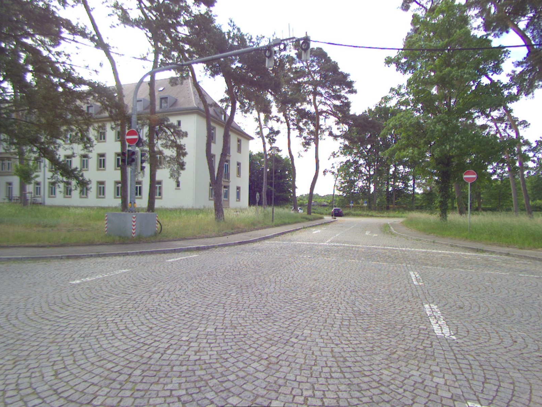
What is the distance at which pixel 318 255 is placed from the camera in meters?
9.91

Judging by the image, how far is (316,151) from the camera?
4011cm

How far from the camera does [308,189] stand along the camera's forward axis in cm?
4094

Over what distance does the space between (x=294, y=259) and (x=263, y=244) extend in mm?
3881

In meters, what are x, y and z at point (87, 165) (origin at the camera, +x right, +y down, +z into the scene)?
(-24.43, -4.93, 43.21)

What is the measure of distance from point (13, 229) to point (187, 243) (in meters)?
7.15

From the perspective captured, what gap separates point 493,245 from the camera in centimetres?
1375

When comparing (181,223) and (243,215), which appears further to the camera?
(243,215)

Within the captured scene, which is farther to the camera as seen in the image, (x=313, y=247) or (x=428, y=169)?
(x=428, y=169)

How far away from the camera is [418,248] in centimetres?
1251

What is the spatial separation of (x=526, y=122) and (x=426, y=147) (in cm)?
3552

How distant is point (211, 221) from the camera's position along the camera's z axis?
18.1m

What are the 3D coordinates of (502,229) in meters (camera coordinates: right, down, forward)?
(10.11, 1.09, 15.07)

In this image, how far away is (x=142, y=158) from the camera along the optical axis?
42.7 ft

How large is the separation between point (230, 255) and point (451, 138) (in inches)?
608

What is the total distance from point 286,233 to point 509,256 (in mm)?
9541

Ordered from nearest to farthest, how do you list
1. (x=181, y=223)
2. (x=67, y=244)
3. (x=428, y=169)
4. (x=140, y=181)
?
(x=67, y=244) → (x=181, y=223) → (x=428, y=169) → (x=140, y=181)

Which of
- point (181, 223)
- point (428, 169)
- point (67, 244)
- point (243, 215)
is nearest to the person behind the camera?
point (67, 244)

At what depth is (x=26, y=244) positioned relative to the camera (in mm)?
10316

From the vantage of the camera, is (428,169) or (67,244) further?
(428,169)

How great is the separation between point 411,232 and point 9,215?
70.2 ft

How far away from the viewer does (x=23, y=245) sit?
1009 centimetres

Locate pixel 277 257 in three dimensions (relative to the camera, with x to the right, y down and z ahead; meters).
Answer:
(0.15, 1.41, 8.99)
